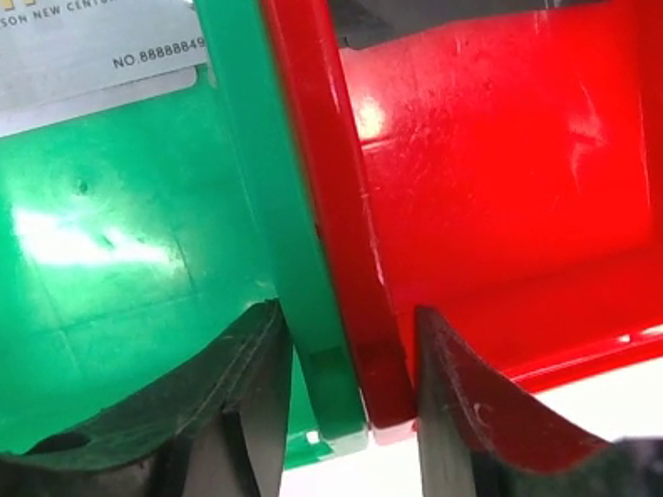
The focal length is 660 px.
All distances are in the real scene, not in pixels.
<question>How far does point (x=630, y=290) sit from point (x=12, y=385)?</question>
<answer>189 millimetres</answer>
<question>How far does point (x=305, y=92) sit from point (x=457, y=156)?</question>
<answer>93 millimetres</answer>
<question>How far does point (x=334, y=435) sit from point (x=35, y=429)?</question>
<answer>117 millimetres</answer>
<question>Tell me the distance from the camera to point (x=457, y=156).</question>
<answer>196 millimetres</answer>
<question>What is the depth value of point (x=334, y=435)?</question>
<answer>135 millimetres</answer>
